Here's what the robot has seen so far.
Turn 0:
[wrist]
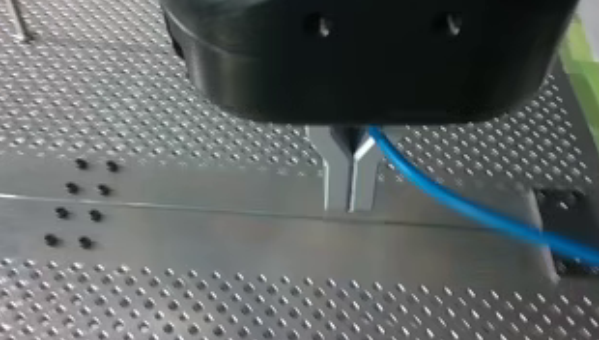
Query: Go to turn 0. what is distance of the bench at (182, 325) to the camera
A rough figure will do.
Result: about 48 cm
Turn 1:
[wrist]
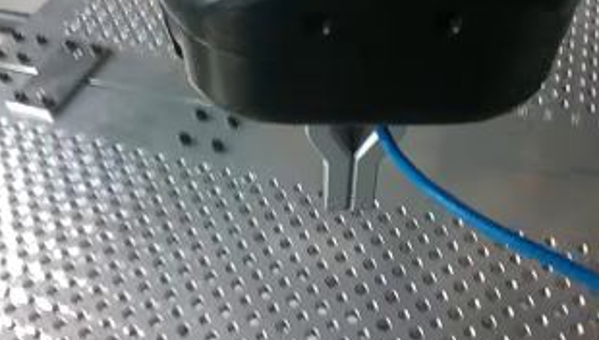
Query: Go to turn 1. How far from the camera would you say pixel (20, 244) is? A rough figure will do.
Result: about 43 cm
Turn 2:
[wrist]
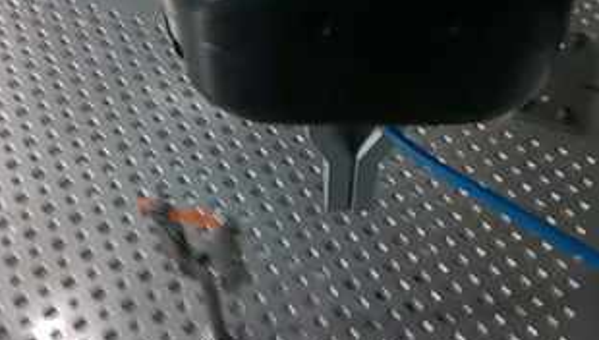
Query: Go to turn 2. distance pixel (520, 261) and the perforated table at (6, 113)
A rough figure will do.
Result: about 36 cm
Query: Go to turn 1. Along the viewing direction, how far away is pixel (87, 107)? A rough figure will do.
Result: about 53 cm
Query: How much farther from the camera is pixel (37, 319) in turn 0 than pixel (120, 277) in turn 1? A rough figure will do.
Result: 7 cm
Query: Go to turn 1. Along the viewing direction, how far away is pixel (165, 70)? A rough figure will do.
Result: about 55 cm
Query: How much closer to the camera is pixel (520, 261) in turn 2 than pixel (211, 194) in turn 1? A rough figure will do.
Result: 7 cm
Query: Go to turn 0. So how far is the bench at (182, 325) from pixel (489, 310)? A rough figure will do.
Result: about 26 cm
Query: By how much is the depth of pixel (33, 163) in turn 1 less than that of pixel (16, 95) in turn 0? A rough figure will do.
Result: 16 cm
